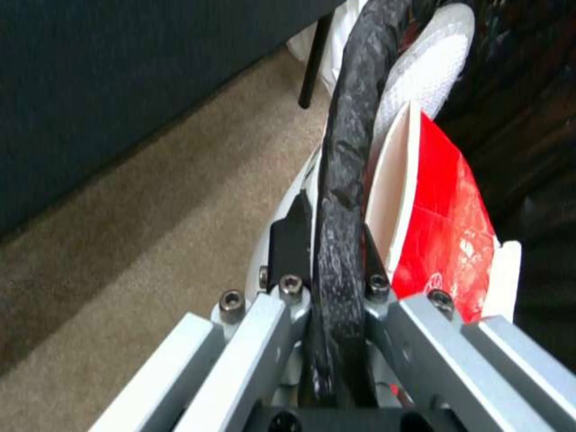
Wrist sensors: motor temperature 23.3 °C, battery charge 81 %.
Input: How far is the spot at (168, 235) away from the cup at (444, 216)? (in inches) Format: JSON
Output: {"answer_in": 15.2}
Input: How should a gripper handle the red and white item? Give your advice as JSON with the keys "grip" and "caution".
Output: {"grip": "pinch it gently with light force", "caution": "it looks thin and easily crushed, so avoid squeezing hard"}
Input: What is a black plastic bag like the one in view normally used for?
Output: It is normally used for collecting and holding rubbish.
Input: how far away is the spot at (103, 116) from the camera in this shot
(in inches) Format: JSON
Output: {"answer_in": 9.2}
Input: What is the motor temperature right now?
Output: The motor temperature is 23.3 °C.
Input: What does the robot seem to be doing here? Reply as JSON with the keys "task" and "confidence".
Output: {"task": "handling discarded items in or near a black plastic bag, possibly picking up or sorting rubbish", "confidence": "medium"}
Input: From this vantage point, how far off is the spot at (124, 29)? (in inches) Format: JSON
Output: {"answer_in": 8.2}
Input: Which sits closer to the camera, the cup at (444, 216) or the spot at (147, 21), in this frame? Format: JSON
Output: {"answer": "cup at (444, 216)"}
